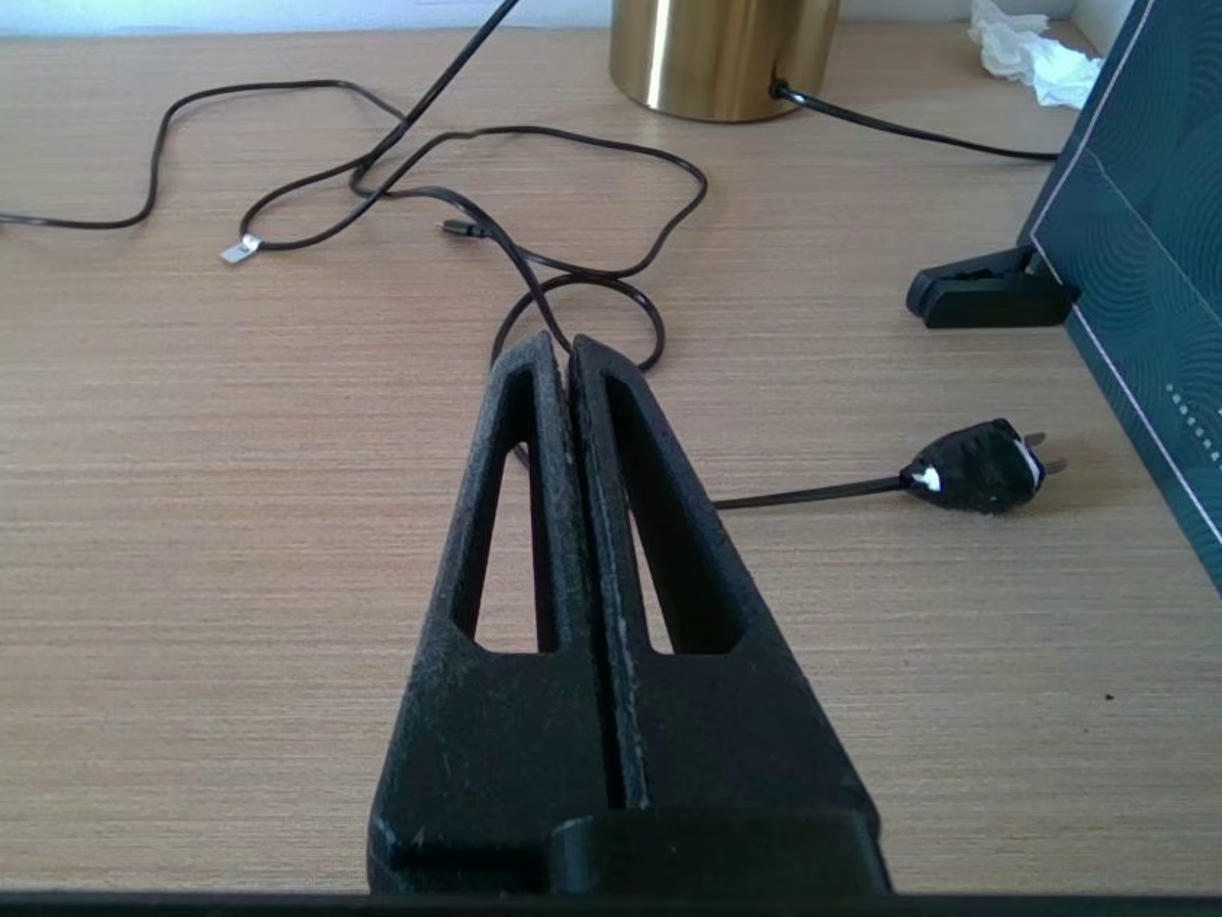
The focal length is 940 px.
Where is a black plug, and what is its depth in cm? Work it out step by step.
Location: (974, 472)
Edges: (913, 493), (1035, 453)
Size in the image = sqrt((1035 - 913)^2 + (493 - 453)^2) = 128 px
True size: about 4.5 cm
Distance = focal length * true size / size in the image = 940 * 4.5 / 128 = 33.0 cm
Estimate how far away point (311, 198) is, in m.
0.457
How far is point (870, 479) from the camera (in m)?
0.338
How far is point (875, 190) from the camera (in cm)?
45.4
